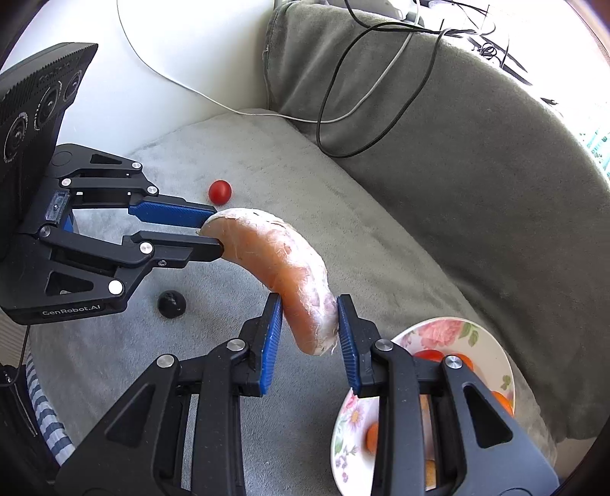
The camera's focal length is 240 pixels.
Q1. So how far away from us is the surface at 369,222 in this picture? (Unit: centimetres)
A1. 24 cm

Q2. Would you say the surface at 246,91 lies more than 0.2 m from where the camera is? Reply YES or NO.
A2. YES

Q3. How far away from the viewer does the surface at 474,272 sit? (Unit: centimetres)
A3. 21 cm

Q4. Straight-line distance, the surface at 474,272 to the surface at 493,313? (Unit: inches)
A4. 2 in

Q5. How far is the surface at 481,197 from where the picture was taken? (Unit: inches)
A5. 7 in

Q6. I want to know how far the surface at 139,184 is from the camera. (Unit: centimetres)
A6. 12 cm

